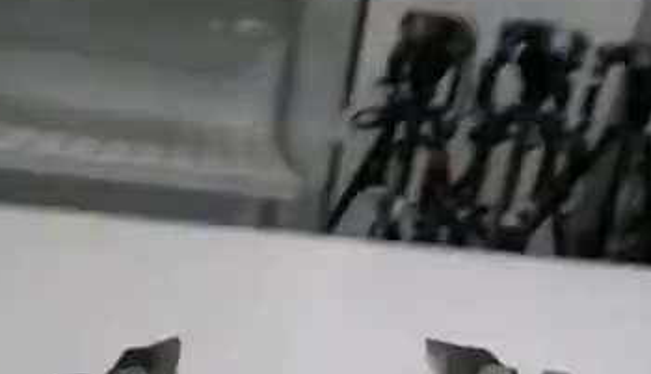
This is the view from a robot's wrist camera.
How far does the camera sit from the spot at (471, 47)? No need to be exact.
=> 112 cm.
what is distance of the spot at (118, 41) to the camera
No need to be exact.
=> 129 cm.
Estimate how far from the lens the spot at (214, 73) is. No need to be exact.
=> 136 cm.
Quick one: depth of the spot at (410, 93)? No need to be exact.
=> 128 cm.
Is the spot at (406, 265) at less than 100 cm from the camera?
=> Yep.
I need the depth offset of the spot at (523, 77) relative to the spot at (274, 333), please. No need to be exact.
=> 93 cm.
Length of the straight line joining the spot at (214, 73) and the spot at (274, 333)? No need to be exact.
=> 102 cm.
